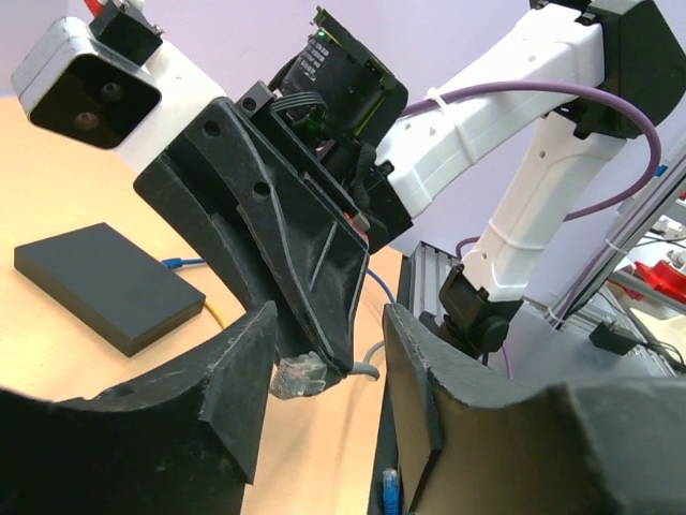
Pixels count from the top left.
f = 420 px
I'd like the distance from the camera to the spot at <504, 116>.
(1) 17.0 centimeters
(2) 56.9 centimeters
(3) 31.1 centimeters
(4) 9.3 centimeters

(3)

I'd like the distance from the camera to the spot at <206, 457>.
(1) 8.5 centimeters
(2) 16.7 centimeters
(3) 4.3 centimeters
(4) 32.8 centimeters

(1)

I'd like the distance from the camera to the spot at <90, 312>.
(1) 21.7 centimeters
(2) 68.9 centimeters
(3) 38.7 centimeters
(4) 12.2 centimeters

(3)

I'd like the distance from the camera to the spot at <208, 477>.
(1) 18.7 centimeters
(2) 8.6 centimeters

(2)

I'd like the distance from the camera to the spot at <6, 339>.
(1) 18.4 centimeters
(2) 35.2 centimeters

(2)

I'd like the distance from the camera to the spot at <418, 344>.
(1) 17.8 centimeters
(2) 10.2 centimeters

(2)

